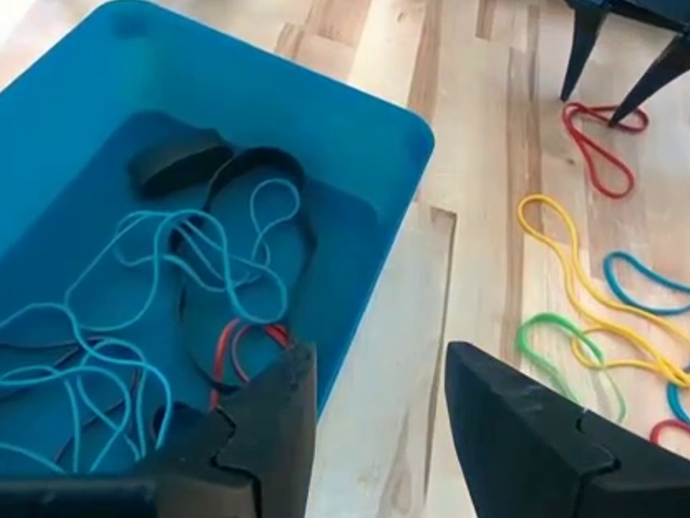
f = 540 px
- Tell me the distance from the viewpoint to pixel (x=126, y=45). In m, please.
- 0.293 m.
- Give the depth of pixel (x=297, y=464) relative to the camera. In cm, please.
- 7.7 cm.
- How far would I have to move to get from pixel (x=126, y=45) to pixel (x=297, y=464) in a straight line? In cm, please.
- 28.4 cm.
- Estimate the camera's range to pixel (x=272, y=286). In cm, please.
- 28.1 cm.
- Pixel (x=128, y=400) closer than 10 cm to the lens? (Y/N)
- N.
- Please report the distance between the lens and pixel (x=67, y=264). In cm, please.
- 26.5 cm.
